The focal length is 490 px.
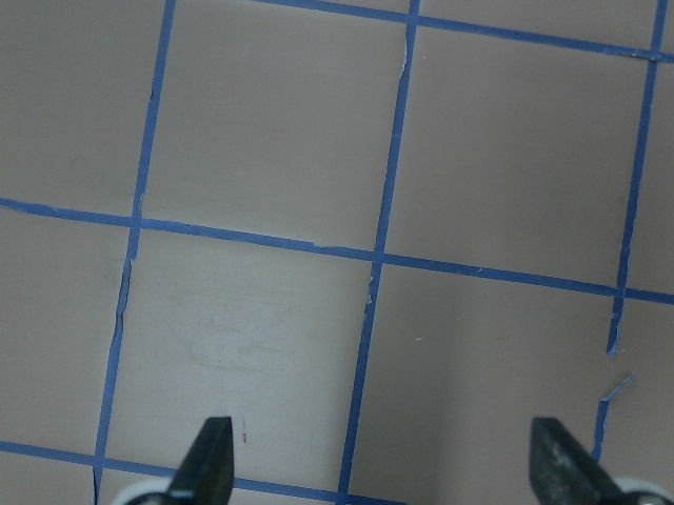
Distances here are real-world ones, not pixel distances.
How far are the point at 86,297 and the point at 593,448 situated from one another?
52.2cm

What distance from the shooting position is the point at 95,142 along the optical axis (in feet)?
1.581

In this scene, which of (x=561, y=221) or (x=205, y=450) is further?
(x=561, y=221)

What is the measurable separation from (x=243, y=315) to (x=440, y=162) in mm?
246

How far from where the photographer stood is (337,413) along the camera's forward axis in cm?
47.9

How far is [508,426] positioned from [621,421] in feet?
0.373

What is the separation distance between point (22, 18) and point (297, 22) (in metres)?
0.275

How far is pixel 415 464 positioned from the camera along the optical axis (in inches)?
18.86

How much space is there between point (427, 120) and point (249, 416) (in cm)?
34.1

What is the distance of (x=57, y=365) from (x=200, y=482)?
0.445 m

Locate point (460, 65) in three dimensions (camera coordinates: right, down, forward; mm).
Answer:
(118, -185, 484)

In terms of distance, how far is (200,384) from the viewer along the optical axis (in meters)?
0.479

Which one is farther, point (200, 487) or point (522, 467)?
point (522, 467)

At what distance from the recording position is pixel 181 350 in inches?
18.88

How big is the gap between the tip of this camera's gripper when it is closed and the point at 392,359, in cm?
32.5

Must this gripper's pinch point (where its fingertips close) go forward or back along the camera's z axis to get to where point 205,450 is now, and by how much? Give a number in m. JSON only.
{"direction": "back", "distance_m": 0.036}

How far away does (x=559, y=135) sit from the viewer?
484 mm

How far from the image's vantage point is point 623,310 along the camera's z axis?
0.482 meters

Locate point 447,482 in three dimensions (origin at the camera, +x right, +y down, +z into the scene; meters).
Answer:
(0.104, 0.227, 0.479)

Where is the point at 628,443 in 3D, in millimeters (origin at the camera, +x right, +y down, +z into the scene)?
(284, 190, 481)

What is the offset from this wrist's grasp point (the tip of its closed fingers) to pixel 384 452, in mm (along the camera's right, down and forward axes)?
(31, 140, 318)

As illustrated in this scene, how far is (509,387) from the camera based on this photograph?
1.576 feet

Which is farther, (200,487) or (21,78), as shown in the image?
(21,78)

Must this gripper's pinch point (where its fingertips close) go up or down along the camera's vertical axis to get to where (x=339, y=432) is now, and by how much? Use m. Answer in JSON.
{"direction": "down", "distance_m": 0.120}

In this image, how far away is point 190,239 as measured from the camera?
18.94 inches
